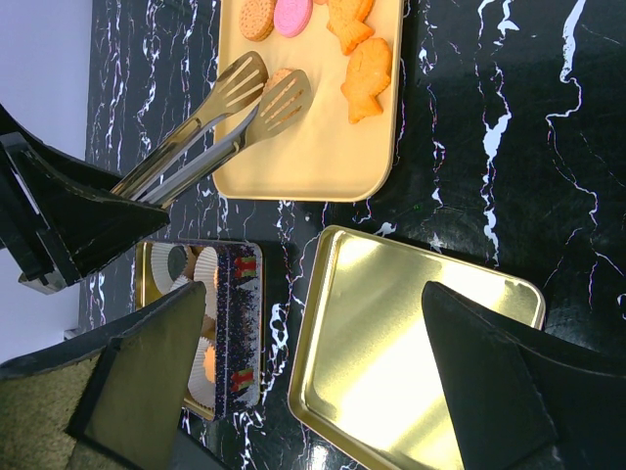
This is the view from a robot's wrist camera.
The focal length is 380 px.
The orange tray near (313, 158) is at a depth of 13.5 inches.
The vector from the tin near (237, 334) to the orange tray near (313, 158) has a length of 7.1 inches.
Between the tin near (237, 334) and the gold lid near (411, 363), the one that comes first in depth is the gold lid.
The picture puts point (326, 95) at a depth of 13.2 inches.
